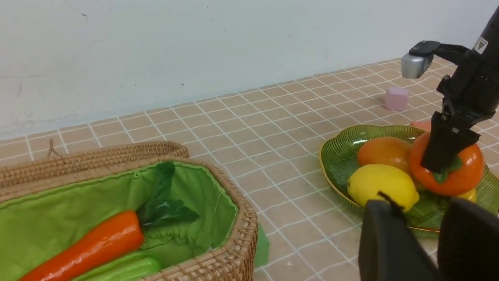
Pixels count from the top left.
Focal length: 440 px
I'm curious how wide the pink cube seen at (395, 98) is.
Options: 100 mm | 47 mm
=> 47 mm
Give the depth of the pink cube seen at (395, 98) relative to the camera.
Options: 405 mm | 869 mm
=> 869 mm
